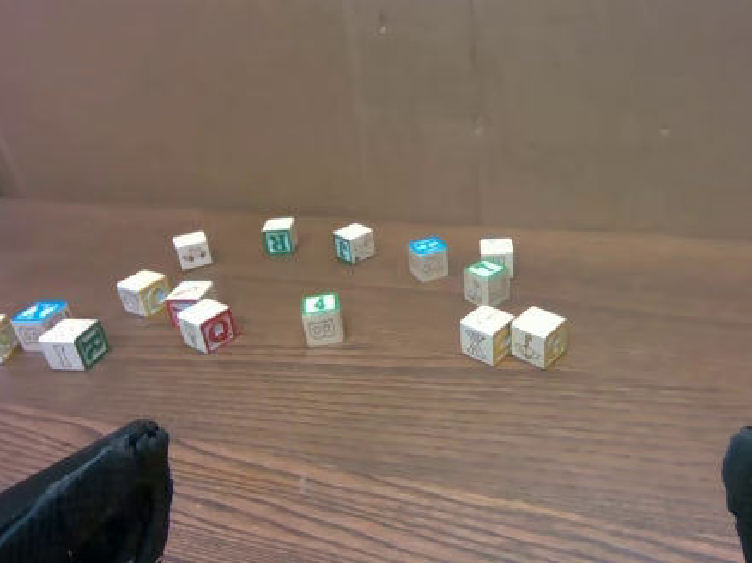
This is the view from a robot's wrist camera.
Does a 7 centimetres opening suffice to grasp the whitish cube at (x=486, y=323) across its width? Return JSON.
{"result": true}
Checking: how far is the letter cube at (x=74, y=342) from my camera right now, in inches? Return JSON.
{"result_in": 16.5}
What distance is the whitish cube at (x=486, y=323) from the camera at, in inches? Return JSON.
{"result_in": 16.0}
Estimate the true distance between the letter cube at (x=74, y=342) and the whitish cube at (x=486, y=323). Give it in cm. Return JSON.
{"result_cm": 31.3}
